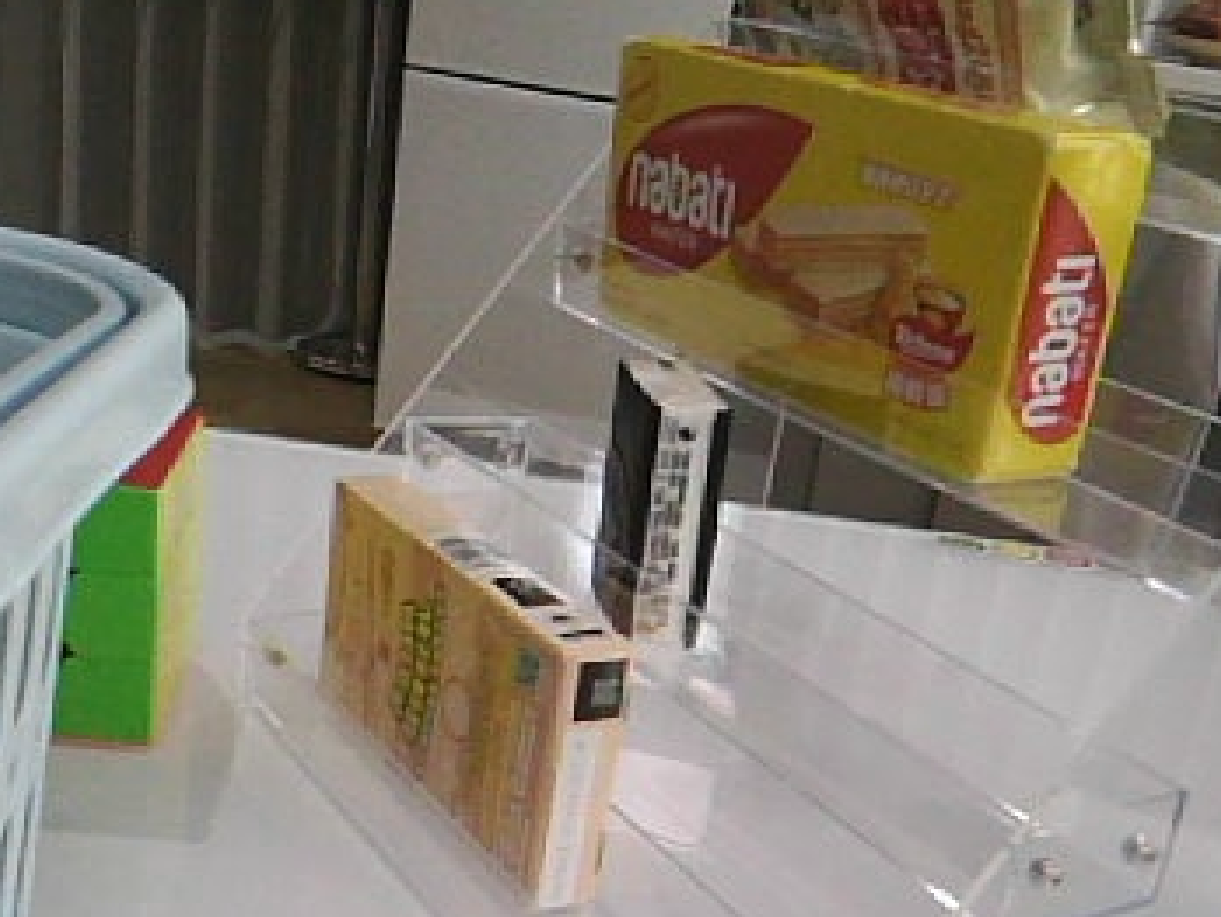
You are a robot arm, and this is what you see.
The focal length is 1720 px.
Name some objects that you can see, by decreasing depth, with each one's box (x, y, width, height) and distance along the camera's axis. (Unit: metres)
- green and red box: [52, 410, 154, 336], 0.538 m
- black and white box: [595, 357, 136, 287], 0.487 m
- yellow nabati box: [602, 38, 549, 445], 0.461 m

